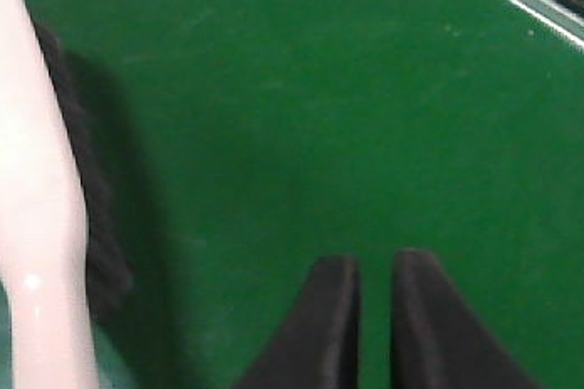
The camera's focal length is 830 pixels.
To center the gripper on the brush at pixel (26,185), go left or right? left
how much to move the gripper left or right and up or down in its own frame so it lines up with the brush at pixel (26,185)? left 12.1 centimeters, down 6.2 centimeters
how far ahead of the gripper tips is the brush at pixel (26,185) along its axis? approximately 16.6 centimeters
